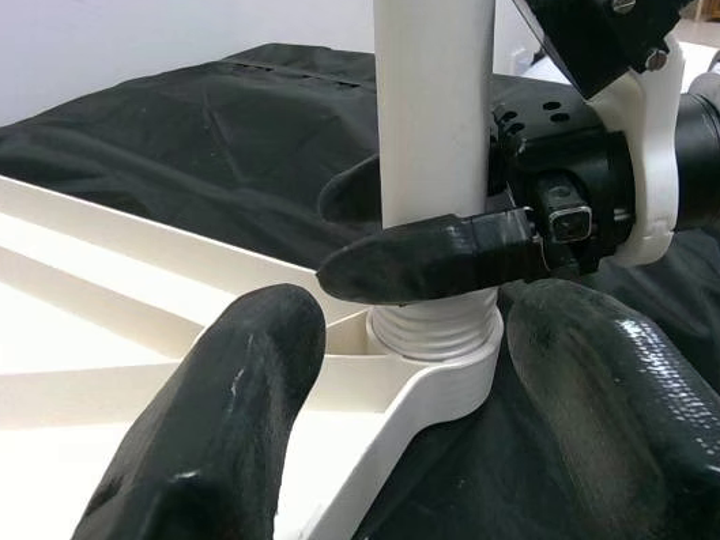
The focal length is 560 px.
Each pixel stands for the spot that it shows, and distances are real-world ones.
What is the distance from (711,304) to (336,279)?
0.230 m

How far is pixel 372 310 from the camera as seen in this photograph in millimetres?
219

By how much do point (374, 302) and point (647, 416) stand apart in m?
0.134

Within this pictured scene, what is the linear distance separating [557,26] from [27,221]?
315 millimetres

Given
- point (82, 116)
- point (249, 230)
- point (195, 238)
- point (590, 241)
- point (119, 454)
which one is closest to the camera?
point (119, 454)

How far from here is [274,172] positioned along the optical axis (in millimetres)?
438

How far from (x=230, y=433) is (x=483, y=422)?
0.185 metres

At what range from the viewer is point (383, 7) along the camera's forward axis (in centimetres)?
16.1

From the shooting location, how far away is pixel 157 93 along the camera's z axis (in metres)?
0.573

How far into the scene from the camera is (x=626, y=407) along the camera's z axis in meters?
0.064

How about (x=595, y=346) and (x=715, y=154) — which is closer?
(x=595, y=346)

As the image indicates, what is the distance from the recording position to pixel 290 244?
1.140 ft

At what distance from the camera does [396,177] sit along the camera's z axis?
18.3 centimetres

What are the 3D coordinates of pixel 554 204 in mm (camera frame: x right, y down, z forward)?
(60, -20, 169)

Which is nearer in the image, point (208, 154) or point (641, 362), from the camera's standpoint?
point (641, 362)

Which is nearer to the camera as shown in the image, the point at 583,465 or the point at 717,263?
the point at 583,465

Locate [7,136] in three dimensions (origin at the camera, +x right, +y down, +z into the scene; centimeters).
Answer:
(-29.5, -11.1, 46.2)

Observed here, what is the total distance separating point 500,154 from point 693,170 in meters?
0.064

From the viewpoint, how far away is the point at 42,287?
28.2cm

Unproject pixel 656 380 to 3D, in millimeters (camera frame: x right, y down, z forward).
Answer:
(35, 13, 64)

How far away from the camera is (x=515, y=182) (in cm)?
18.5

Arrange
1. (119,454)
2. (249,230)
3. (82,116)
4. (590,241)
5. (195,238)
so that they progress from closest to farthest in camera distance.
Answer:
(119,454), (590,241), (195,238), (249,230), (82,116)

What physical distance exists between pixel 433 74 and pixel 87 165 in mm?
371
